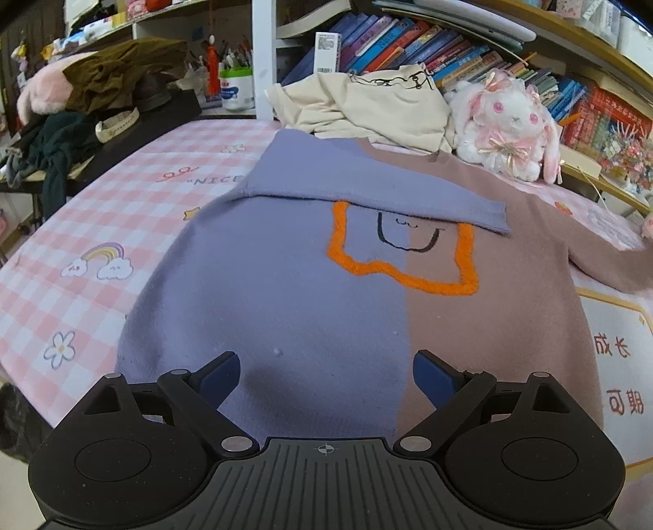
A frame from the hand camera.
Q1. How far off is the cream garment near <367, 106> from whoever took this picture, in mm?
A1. 453

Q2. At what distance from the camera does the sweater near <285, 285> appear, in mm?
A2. 222

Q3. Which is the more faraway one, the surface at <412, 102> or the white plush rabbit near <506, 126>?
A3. surface at <412, 102>

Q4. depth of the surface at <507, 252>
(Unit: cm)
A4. 26.5

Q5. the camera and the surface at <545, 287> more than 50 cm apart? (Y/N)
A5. N

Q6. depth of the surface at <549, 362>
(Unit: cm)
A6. 17.9

